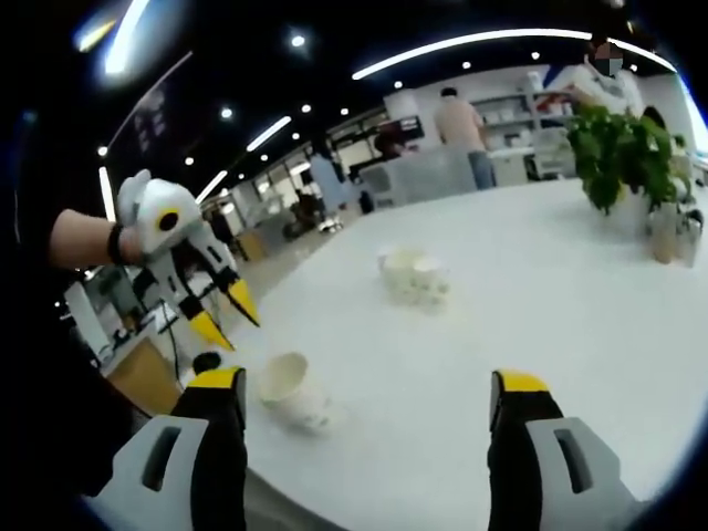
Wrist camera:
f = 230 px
(1) Please tell me the depth of the point at column 328, row 202 as seen from the camera. Report lengths in millimeters.
Solution: About 2449mm.
(2) Are the camera and the point at column 250, row 360 more than 800mm apart?
Solution: Nope.
(3) From where this photo was taken, how far away is the point at column 513, row 402 (millimeters)?
Solution: About 66mm.
(4) Compute the depth of the point at column 466, row 444 in camera coordinates. Report lengths in millimeters.
Solution: About 171mm.
(5) Camera-to-point at column 423, row 106 range (millimeters)?
Solution: About 3994mm.
